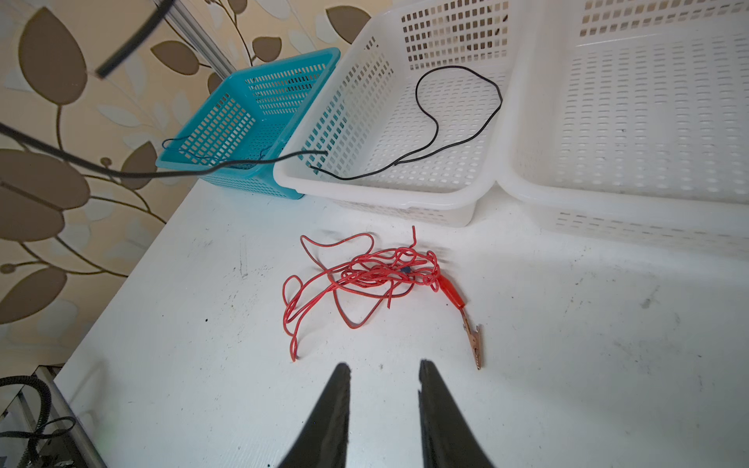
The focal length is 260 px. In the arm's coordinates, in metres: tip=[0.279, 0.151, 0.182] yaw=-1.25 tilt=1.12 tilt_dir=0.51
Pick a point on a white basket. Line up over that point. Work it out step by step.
White basket: pixel (365, 121)
Going straight down, the gripper lands at: (454, 404)
Offset right in the picture ~ -0.078 m
Offset up in the picture ~ 0.367 m
Picture right, in the arm's axes = (cos(yaw), sin(yaw)) = (cos(-1.25), sin(-1.25)) = (0.315, -0.949)
Picture up, in the arm's axes = (-sin(yaw), cos(yaw)) = (0.949, 0.315)
Move = offset right * picture right + offset up * picture up = -0.078 * (0.315, -0.949) + 0.367 * (0.949, 0.315) = (0.324, 0.190) m
Target = tip + move = (0.279, 0.151) + (0.324, 0.190) = (0.603, 0.341) m
Distance to move = sqrt(0.324**2 + 0.190**2) = 0.376 m
Already lined up (within 0.02 m)? 0.376 >= 0.02, so no
